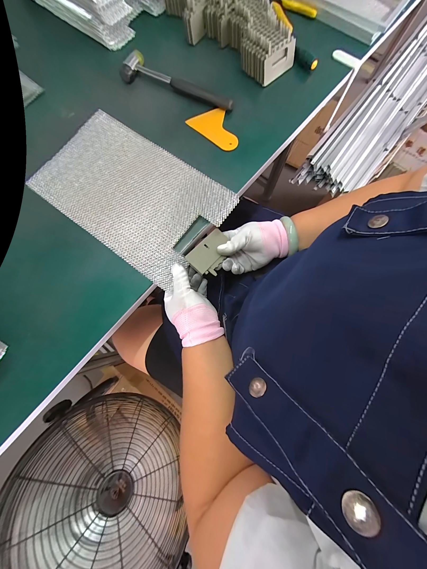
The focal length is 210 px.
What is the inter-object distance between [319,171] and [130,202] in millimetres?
491

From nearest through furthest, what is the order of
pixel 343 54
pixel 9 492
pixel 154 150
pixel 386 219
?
pixel 386 219
pixel 154 150
pixel 343 54
pixel 9 492

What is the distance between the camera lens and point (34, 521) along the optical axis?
477mm

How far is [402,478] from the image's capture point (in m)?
0.10

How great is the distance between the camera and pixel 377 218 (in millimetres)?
184

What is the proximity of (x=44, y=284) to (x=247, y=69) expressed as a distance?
558mm

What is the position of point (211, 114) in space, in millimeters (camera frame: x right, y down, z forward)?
(-3, -326, 402)

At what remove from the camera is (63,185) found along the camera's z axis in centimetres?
38.0

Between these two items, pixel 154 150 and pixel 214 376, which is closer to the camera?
pixel 214 376

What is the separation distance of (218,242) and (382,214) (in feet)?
0.74

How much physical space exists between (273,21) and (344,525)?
0.67 metres

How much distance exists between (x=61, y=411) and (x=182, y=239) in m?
0.62

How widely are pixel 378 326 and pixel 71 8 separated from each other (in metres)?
0.77

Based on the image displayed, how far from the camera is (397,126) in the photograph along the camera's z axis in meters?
0.58

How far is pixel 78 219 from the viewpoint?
0.36 metres

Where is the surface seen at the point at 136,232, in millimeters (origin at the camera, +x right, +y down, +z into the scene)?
(-130, -89, 357)

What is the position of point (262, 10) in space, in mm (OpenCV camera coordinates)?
(93, -519, 396)

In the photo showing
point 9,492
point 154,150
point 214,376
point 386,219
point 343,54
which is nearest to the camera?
point 386,219

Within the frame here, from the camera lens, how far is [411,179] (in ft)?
0.95

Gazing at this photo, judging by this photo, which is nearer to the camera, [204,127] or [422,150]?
[204,127]

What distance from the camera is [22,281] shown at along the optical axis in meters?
0.35

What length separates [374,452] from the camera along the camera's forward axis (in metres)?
0.11

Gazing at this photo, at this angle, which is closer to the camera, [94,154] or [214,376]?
[214,376]
